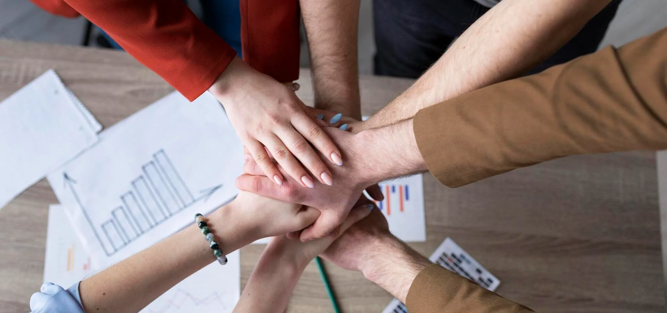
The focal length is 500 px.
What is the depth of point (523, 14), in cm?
55.1
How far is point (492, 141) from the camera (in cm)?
50.9
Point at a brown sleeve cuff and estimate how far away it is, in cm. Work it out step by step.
Position in the image: (448, 145)
Opposite edges: (427, 107), (469, 183)
Size in pixels = √((469 − 427)² + (183 − 107)²) = 87 px
Real size ≈ 9.3 cm
Distance = focal length × real size ÷ size in pixels = 500 × 9.3 ÷ 87 = 53.4 cm
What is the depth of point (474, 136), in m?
0.515
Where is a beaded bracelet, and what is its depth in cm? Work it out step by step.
Position in the image: (210, 239)
Opposite edges: (196, 214), (224, 264)
Size in pixels = √((224 − 196)² + (264 − 214)²) = 57 px
Real size ≈ 7.7 cm
Distance = focal length × real size ÷ size in pixels = 500 × 7.7 ÷ 57 = 67.5 cm
